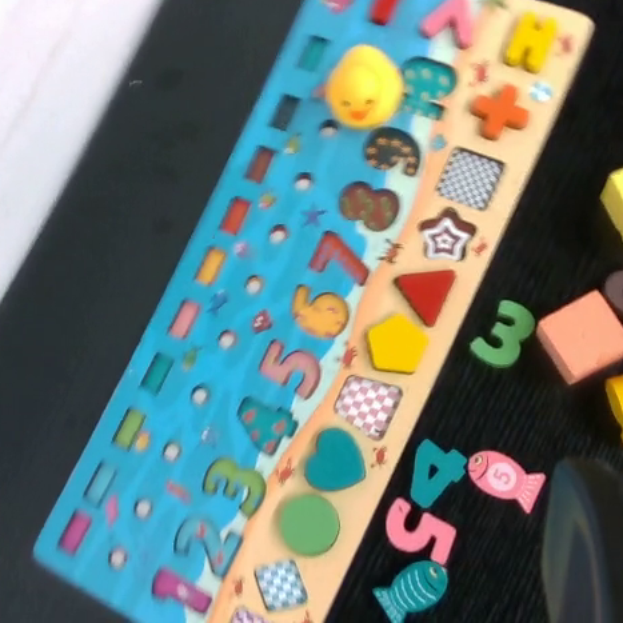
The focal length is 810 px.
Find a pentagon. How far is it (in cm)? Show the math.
Position in the image: (398, 340)
Edge pixels: (368, 343), (427, 343)
Apparent span = 427 - 368 = 59 px
True span ~ 3.4 cm
Distance = focal length * true span / apparent span = 810 * 3.4 / 59 = 46.7 cm
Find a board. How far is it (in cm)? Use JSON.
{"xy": [139, 383], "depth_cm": 51.5}
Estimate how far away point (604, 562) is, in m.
0.084
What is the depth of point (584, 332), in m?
0.428
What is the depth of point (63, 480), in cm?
51.2
